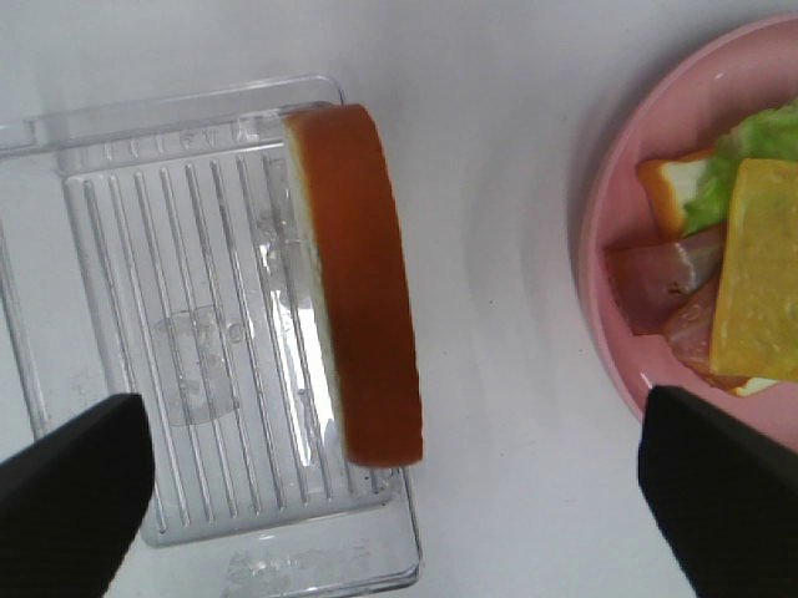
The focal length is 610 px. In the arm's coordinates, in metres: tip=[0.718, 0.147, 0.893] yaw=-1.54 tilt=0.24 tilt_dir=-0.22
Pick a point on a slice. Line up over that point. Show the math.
Slice: at (344, 211)
Spot straight below the gripper: (388, 394)
Offset right in the image ≈ -0.011 m
Offset up in the image ≈ 0.042 m
Image right, in the arm's axes = (cos(yaw), sin(yaw)) = (cos(-1.54), sin(-1.54)) = (0.031, -1.000)
Image up, in the arm's axes = (-sin(yaw), cos(yaw)) = (1.000, 0.031)
Move = offset right × image right + offset up × image up = -0.011 × (0.031, -1.000) + 0.042 × (1.000, 0.031) = (0.042, 0.012) m
New position = tip + move = (0.718, 0.147) + (0.042, 0.012) = (0.760, 0.159) m
Length of the move = √(0.042² + 0.012²) = 0.044 m
Already lined up (within 0.02 m)? 0.044 ≥ 0.02, so no
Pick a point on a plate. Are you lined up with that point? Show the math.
Plate: at (743, 74)
Spot straight below the gripper: (388, 394)
Offset right in the image ≈ 0.160 m
Offset up in the image ≈ 0.099 m
Image right, in the arm's axes = (cos(yaw), sin(yaw)) = (cos(-1.54), sin(-1.54)) = (0.031, -1.000)
Image up, in the arm's axes = (-sin(yaw), cos(yaw)) = (1.000, 0.031)
Move = offset right × image right + offset up × image up = 0.160 × (0.031, -1.000) + 0.099 × (1.000, 0.031) = (0.104, -0.157) m
New position = tip + move = (0.718, 0.147) + (0.104, -0.157) = (0.822, -0.010) m
Length of the move = √(0.104² + (-0.157)²) = 0.188 m
Lined up (within 0.02 m)? 0.188 ≥ 0.02, so no
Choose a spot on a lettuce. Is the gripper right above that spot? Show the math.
Lettuce: at (766, 133)
Spot straight below the gripper: (388, 394)
Offset right in the image ≈ 0.159 m
Offset up in the image ≈ 0.072 m
Image right, in the arm's axes = (cos(yaw), sin(yaw)) = (cos(-1.54), sin(-1.54)) = (0.031, -1.000)
Image up, in the arm's axes = (-sin(yaw), cos(yaw)) = (1.000, 0.031)
Move = offset right × image right + offset up × image up = 0.159 × (0.031, -1.000) + 0.072 × (1.000, 0.031) = (0.077, -0.157) m
New position = tip + move = (0.718, 0.147) + (0.077, -0.157) = (0.795, -0.010) m
Length of the move = √(0.077² + (-0.157)²) = 0.175 m
Lined up (within 0.02 m)? 0.175 ≥ 0.02, so no
